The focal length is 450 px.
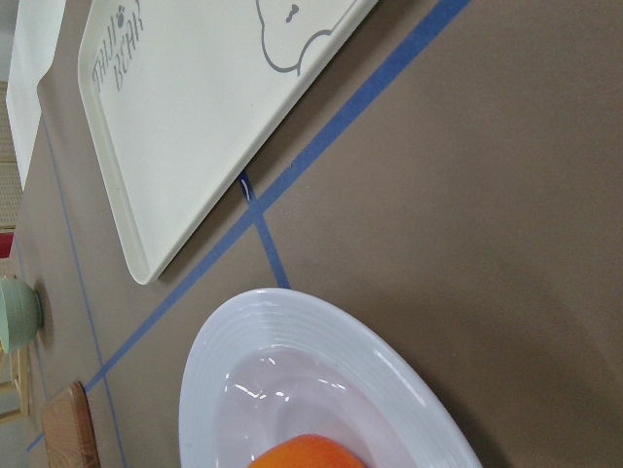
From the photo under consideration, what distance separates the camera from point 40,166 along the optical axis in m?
0.70

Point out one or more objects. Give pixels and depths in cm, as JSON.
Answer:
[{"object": "plate", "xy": [321, 322], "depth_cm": 18.5}, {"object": "tray", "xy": [195, 127], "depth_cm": 31.9}]

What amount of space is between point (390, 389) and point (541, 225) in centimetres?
7.7

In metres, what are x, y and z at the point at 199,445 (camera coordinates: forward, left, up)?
(0.286, 0.072, -0.135)

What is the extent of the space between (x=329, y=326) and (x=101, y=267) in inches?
16.20

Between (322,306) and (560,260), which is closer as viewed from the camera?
(560,260)

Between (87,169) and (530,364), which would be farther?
(87,169)

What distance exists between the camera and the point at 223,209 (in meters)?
0.30

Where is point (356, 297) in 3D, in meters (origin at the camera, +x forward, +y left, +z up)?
(0.219, -0.021, -0.032)

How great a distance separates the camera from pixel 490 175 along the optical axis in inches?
6.45

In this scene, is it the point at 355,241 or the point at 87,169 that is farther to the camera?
the point at 87,169

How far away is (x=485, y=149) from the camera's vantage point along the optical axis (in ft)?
0.54

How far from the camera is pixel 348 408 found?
0.684 feet

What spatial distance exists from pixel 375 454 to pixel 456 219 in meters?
0.11

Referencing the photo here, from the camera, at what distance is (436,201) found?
0.595ft

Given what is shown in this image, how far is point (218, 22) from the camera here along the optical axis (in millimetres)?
286

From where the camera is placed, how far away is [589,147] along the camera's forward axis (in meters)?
0.14

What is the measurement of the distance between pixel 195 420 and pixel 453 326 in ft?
0.61
